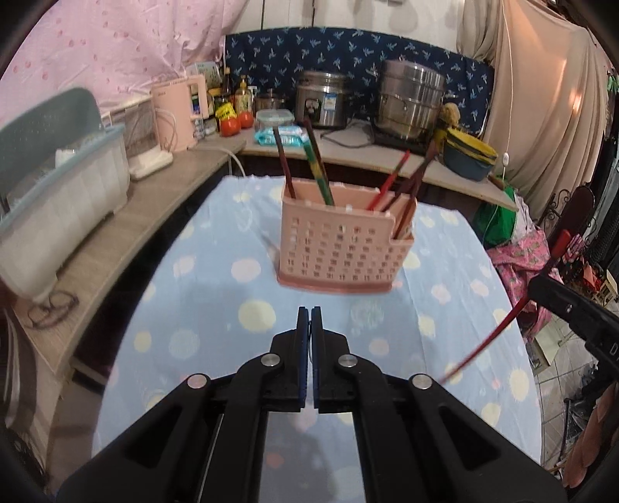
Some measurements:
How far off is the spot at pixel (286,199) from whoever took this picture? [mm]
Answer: About 269 mm
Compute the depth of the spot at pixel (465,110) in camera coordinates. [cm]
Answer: About 85.5 cm
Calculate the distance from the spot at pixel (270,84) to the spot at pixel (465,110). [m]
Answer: About 1.049 m
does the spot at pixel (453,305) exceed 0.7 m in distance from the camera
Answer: No
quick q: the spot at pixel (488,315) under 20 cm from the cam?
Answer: No
